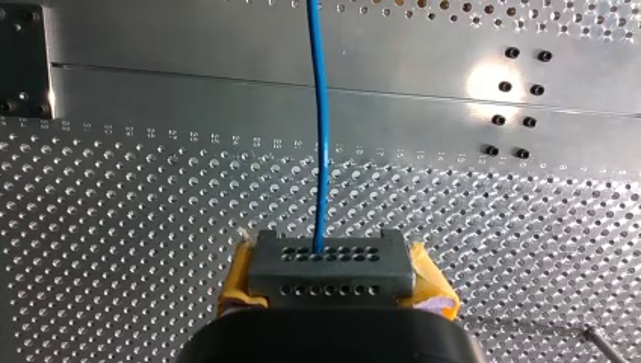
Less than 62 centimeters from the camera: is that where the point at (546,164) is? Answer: Yes
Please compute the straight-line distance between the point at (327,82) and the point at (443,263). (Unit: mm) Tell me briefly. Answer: The distance separating the point at (327,82) and the point at (443,263) is roughly 223 millimeters.
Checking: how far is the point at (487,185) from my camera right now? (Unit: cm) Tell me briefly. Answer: The depth of the point at (487,185) is 45.2 centimeters.
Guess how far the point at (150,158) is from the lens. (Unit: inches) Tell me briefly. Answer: The camera is separated from the point at (150,158) by 17.4 inches.
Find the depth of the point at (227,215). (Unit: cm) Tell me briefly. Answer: The point at (227,215) appears at a camera distance of 46.0 centimeters.
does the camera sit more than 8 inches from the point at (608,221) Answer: Yes
